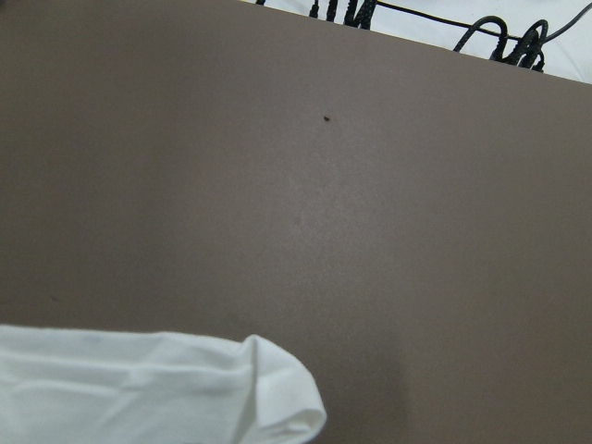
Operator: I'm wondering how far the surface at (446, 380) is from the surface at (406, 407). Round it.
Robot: approx. 2 centimeters
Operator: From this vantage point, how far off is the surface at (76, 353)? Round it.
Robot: approx. 15 centimeters
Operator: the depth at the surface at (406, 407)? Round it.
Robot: approx. 18 centimeters
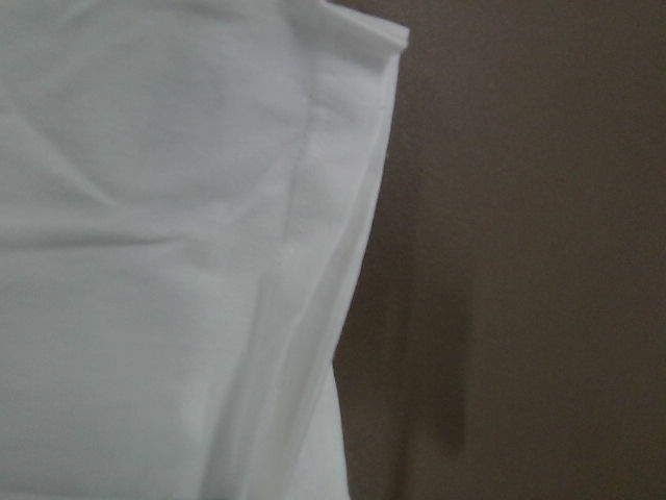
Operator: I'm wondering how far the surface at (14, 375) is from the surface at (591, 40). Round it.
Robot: approx. 23 centimeters
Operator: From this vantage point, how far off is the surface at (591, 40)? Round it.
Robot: approx. 19 centimeters
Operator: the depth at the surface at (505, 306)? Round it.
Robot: approx. 17 centimeters
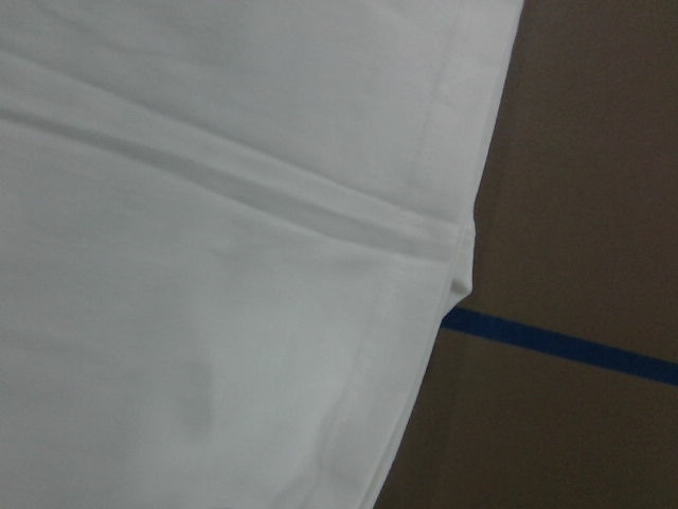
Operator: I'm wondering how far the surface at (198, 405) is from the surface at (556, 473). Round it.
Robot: approx. 16 centimeters
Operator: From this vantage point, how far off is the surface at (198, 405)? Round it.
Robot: approx. 17 centimeters
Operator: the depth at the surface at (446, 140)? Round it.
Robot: approx. 19 centimeters
